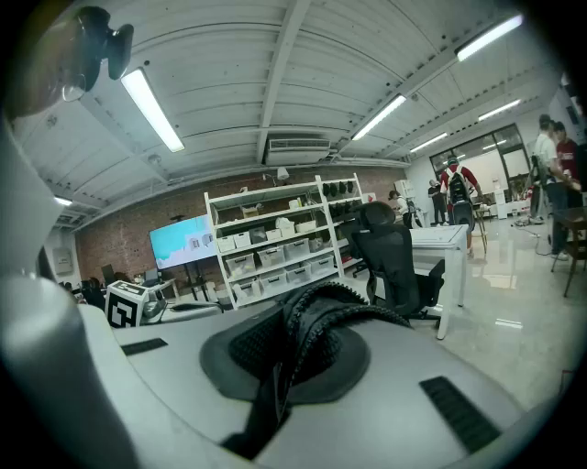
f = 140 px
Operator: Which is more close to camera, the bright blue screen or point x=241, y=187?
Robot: In the depth comparison of the bright blue screen and point x=241, y=187, the closer one is the bright blue screen.
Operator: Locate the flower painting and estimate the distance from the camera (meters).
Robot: This image doesn't seem to have a flower painting in it.
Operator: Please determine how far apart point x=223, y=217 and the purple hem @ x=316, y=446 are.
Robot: No purple hem in view, so I can't say.
